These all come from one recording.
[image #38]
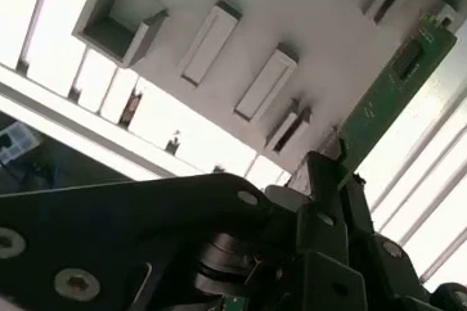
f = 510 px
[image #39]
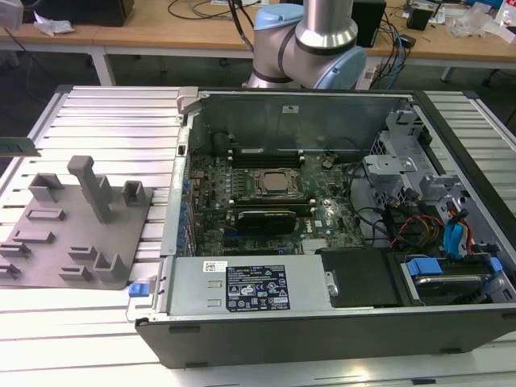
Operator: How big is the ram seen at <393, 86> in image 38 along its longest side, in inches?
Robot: That's around 1.8 inches.
